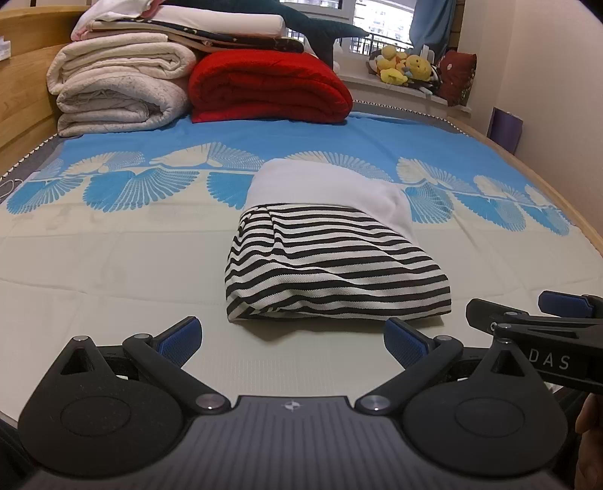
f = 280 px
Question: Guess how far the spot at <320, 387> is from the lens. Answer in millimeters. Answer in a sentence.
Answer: Seen from the camera, the spot at <320, 387> lies at a depth of 253 mm.

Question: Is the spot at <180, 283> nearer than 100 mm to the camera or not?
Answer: no

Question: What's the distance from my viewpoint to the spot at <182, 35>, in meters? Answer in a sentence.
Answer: The spot at <182, 35> has a depth from the camera of 0.698 m.

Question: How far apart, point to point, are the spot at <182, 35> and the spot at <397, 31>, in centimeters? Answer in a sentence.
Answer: The spot at <182, 35> and the spot at <397, 31> sit about 189.7 cm from each other.

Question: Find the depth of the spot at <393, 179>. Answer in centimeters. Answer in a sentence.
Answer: From the lens, the spot at <393, 179> is about 64.1 cm away.

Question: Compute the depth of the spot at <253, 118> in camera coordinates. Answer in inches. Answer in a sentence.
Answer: The distance from the camera to the spot at <253, 118> is 35.3 in.

